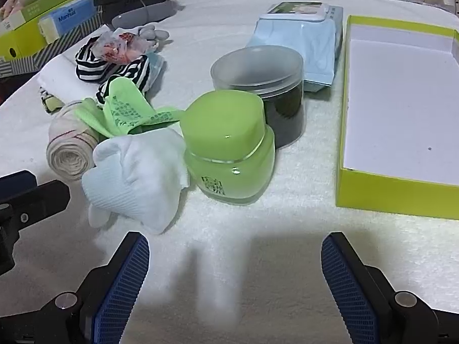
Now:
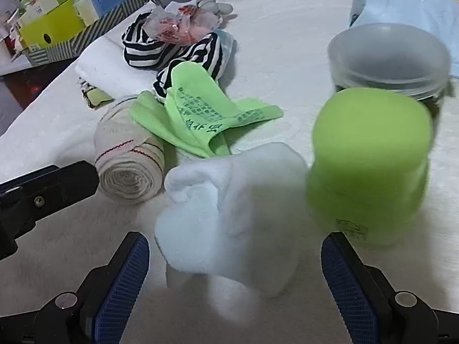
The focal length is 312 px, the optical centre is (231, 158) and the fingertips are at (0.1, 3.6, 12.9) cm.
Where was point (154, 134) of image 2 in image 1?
[92, 128]
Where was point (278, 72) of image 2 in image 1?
[193, 87]
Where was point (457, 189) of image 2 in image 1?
[313, 166]
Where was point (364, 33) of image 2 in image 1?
[243, 53]
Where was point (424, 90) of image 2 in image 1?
[273, 90]
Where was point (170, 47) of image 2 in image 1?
[111, 66]
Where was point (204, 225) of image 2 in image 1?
[112, 176]
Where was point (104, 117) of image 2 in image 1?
[57, 116]
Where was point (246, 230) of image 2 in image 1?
[138, 178]
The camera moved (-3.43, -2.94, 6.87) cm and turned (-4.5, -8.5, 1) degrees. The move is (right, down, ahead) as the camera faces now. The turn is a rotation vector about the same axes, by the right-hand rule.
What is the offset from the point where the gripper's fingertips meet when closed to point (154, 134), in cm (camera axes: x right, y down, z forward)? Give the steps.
Same point in image 1: (92, 128)
Lens distortion: too large to triangulate
Depth by eye ≈ 19.3 cm
Right of the camera = (x - centre x) * depth / focal length = (154 - 231) * 19.3 / 312 = -4.8 cm
Down from the camera = (y - centre y) * depth / focal length = (134 - 158) * 19.3 / 312 = -1.5 cm
Offset = (right, down, depth) - fingertips = (-4.8, -1.5, 19.3) - (0.1, 3.6, 12.9) = (-4.9, -5.1, 6.4) cm
Would closing now pinch that exact spot? no
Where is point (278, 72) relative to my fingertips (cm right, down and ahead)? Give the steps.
Same point in image 1: (193, 87)
Lens distortion: too large to triangulate
Depth by eye ≈ 25.7 cm
Right of the camera ≈ 4.0 cm
Down from the camera ≈ -7.3 cm
Offset = (right, down, depth) - fingertips = (4.0, -7.3, 25.7) - (0.1, 3.6, 12.9) = (3.9, -10.9, 12.8) cm
Would closing now pinch that exact spot? no
